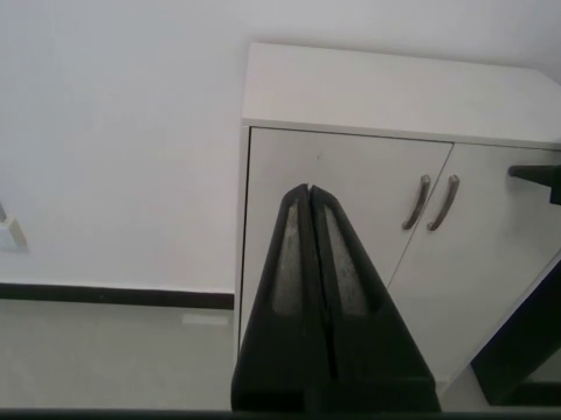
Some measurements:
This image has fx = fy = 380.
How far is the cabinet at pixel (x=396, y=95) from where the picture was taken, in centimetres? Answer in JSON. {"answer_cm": 45}
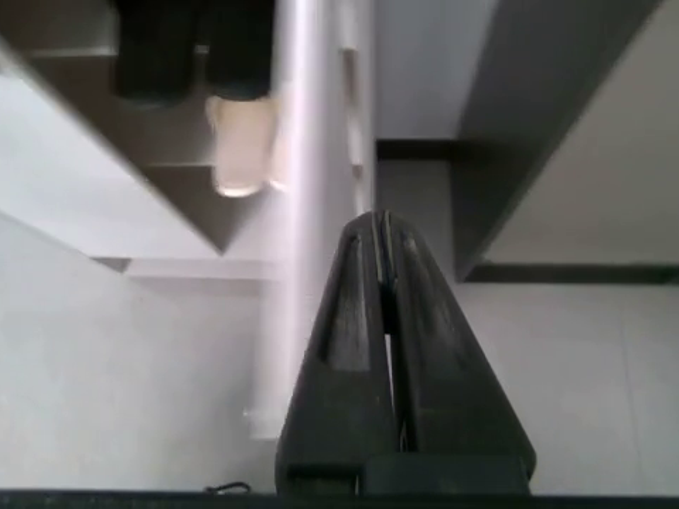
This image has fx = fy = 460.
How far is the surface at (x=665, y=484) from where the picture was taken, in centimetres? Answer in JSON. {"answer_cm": 84}
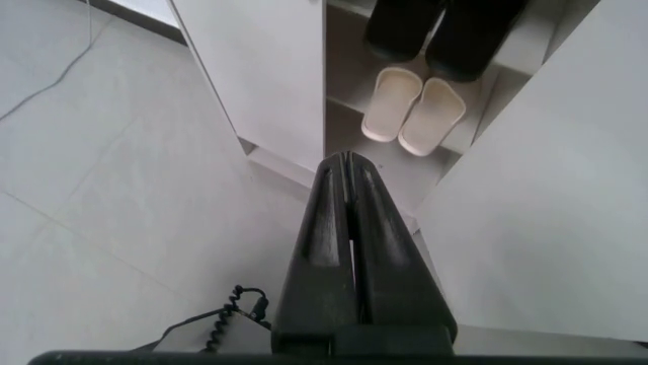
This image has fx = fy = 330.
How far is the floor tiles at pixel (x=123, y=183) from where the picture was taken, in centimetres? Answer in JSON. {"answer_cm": 90}
